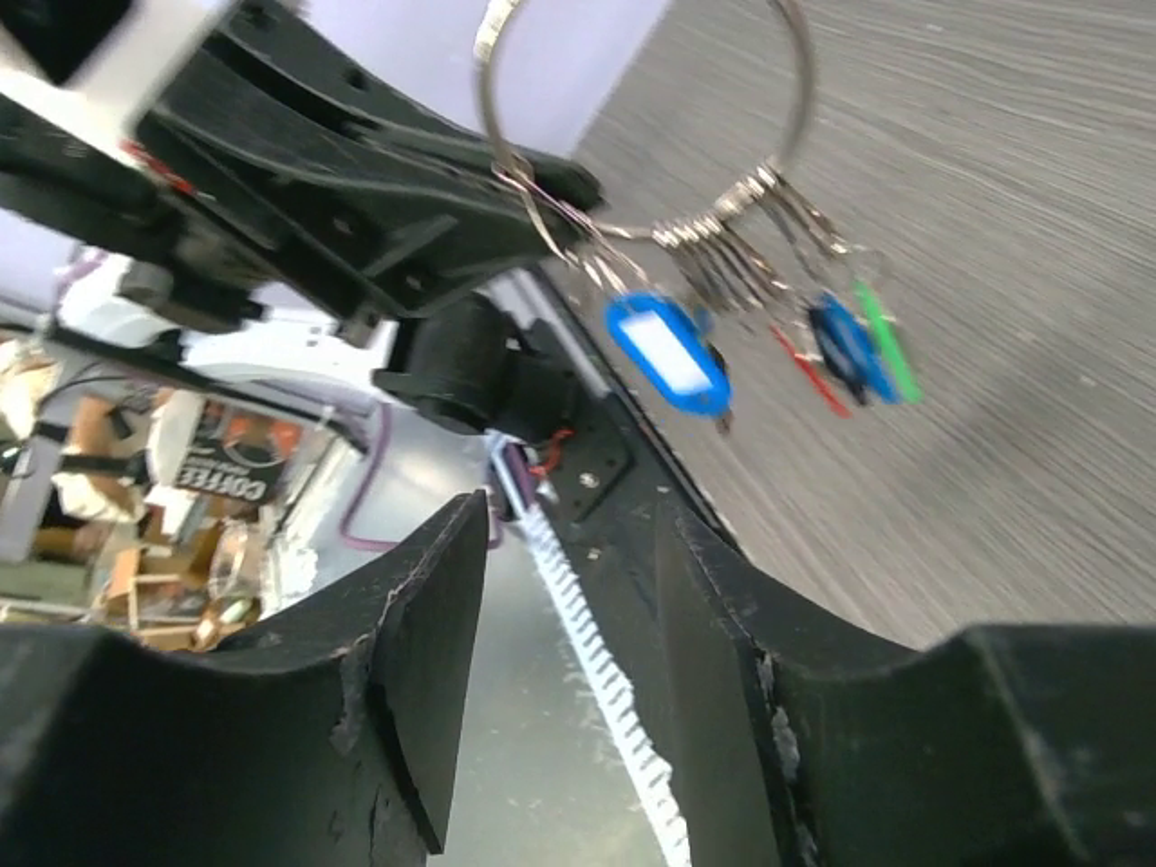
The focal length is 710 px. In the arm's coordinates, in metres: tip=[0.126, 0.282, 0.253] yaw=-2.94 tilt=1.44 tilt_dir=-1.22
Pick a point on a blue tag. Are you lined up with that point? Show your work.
Blue tag: pixel (652, 329)
Where the gripper would land if lowered vertically: (1004, 663)
Error right in the picture ≈ 0.013 m, ignoring height (the point only appears left of the landing spot because of the viewpoint)
Error up in the picture ≈ 0.049 m
Picture right, in the arm's axes = (cos(yaw), sin(yaw)) = (cos(-2.94), sin(-2.94)) = (-0.980, -0.200)
Picture up, in the arm's axes = (-sin(yaw), cos(yaw)) = (0.200, -0.980)
Move = error right × picture right + error up × picture up = 0.013 × (-0.980, -0.200) + 0.049 × (0.200, -0.980) = (-0.003, -0.051) m
Target = tip + move = (0.126, 0.282) + (-0.003, -0.051) = (0.123, 0.231) m
Distance to move = √((-0.003)² + (-0.051)²) = 0.051 m
Lined up (within 0.02 m)? 0.051 ≥ 0.02, so no
